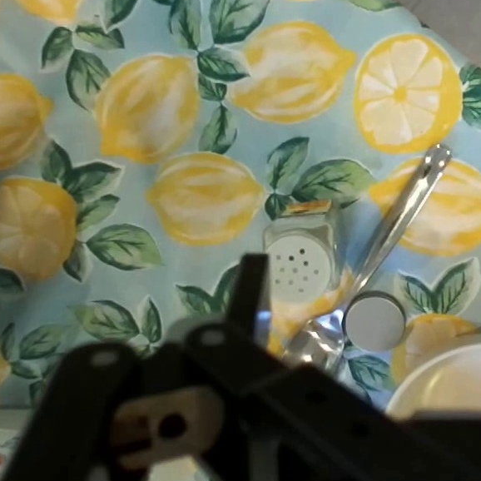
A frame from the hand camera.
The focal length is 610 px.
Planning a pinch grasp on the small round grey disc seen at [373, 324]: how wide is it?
Close to 4.3 centimetres.
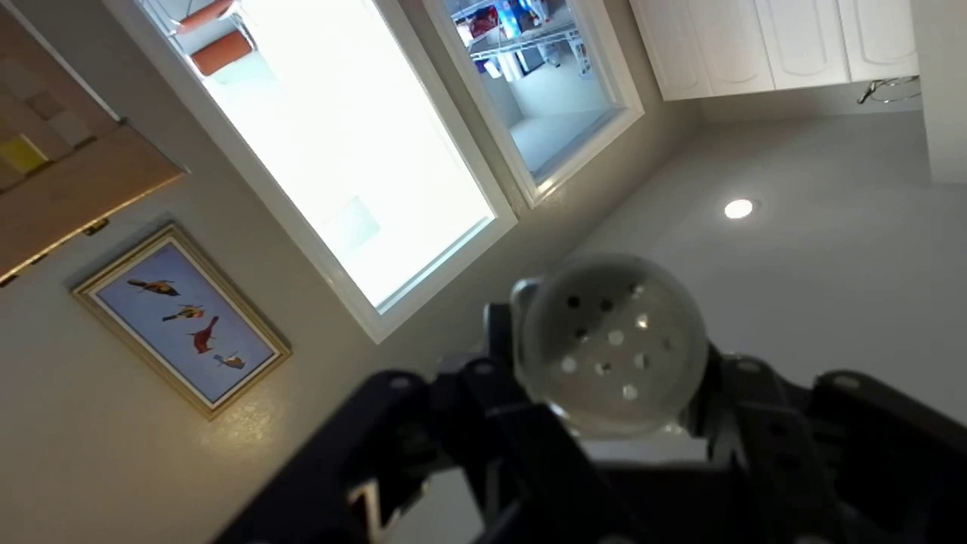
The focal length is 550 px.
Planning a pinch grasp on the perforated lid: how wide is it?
Close to 4.6 centimetres.
